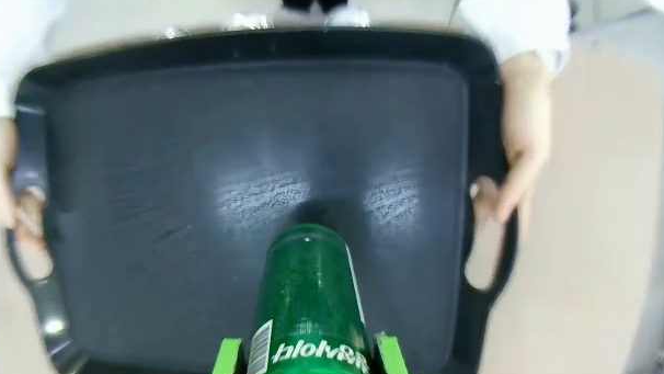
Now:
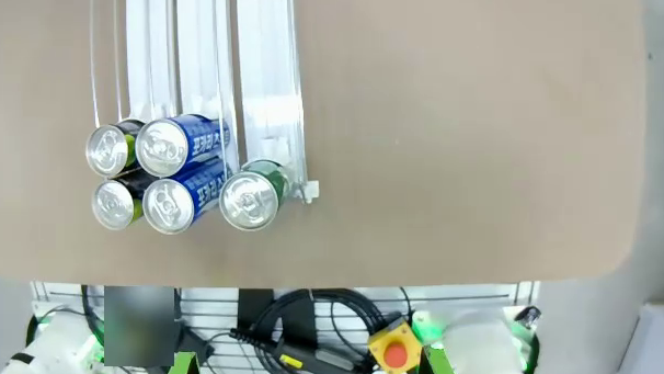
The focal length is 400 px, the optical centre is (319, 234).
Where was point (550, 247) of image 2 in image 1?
out of view
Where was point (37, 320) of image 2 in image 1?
out of view
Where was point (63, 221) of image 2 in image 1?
hidden
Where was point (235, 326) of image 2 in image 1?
out of view
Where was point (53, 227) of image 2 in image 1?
out of view
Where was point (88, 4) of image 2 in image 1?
hidden
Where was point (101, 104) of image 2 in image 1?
hidden
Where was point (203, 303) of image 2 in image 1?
out of view
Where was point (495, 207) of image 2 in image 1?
out of view
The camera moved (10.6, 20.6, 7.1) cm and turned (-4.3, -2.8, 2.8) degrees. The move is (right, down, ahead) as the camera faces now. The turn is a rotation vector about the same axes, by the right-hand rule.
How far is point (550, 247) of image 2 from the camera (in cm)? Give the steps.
Same point in image 1: out of view, so can't triangulate
Depth ≈ 47.7 cm
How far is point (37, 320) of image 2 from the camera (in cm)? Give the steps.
Same point in image 1: out of view, so can't triangulate
Depth ≈ 74.6 cm
